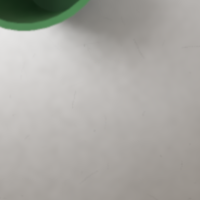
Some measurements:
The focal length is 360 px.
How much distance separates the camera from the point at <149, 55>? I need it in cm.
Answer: Looks like 24.3 centimeters.
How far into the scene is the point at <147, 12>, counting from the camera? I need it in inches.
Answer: Depth: 9.3 inches.
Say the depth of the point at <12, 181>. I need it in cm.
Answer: The camera is 26.0 centimeters from the point at <12, 181>.
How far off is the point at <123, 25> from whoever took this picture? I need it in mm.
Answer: Close to 239 millimeters.
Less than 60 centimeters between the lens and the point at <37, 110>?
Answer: Yes
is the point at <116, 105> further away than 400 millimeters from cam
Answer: No
